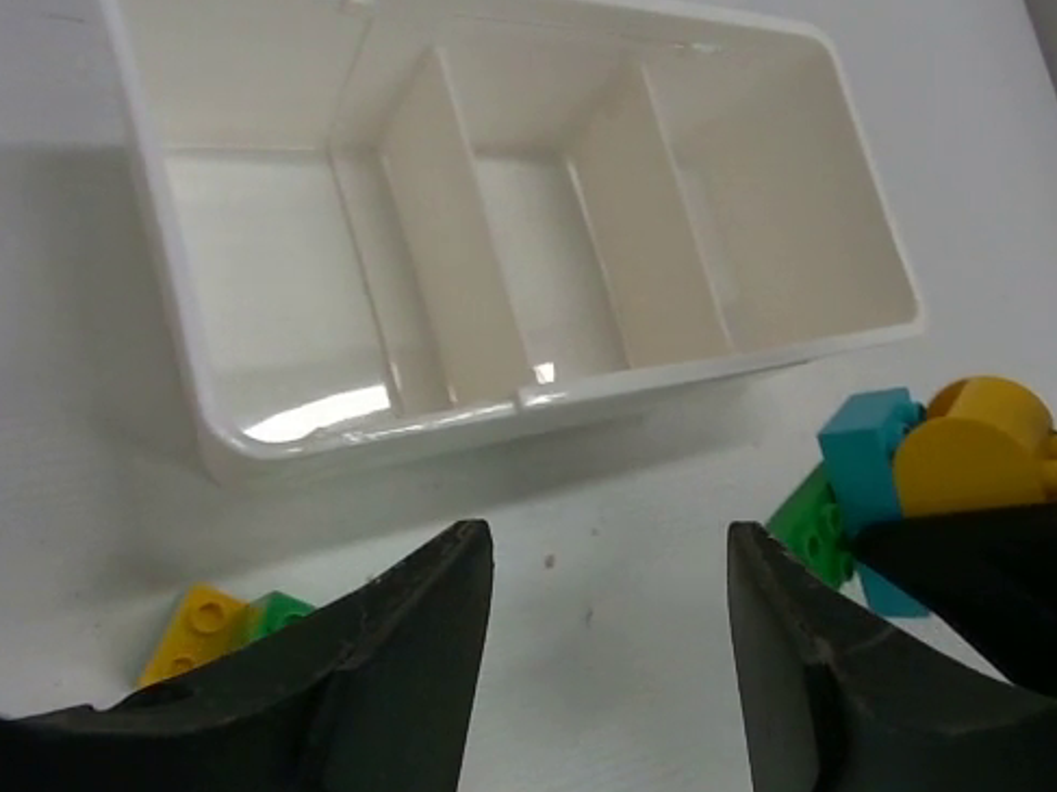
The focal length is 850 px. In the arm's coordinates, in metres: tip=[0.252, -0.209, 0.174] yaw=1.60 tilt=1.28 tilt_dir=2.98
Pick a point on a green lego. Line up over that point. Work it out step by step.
Green lego: pixel (806, 521)
Going straight down, the gripper lands at: (361, 637)
Error right in the picture ≈ 0.087 m
Error up in the picture ≈ 0.024 m
Picture right, in the arm's axes = (cos(yaw), sin(yaw)) = (cos(1.60), sin(1.60)) = (-0.029, 1.000)
Picture up, in the arm's axes = (-sin(yaw), cos(yaw)) = (-1.000, -0.029)
Move = error right · picture right + error up · picture up = 0.087 · (-0.029, 1.000) + 0.024 · (-1.000, -0.029) = (-0.027, 0.086) m
Target = tip + move = (0.252, -0.209) + (-0.027, 0.086) = (0.225, -0.123) m
Length of the move = √((-0.027)² + 0.086²) = 0.090 m
Lined up to begin with (within 0.02 m)? 0.090 ≥ 0.02, so no
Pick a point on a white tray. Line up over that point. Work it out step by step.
White tray: pixel (467, 207)
Going straight down, the gripper lands at: (361, 637)
Error right in the picture ≈ 0.004 m
Error up in the picture ≈ 0.135 m
Picture right, in the arm's axes = (cos(yaw), sin(yaw)) = (cos(1.60), sin(1.60)) = (-0.029, 1.000)
Picture up, in the arm's axes = (-sin(yaw), cos(yaw)) = (-1.000, -0.029)
Move = error right · picture right + error up · picture up = 0.004 · (-0.029, 1.000) + 0.135 · (-1.000, -0.029) = (-0.135, 0.000) m
Target = tip + move = (0.252, -0.209) + (-0.135, 0.000) = (0.117, -0.209) m
Length of the move = √((-0.135)² + 0.000²) = 0.135 m
Lined up to begin with (within 0.02 m)? 0.135 ≥ 0.02, so no
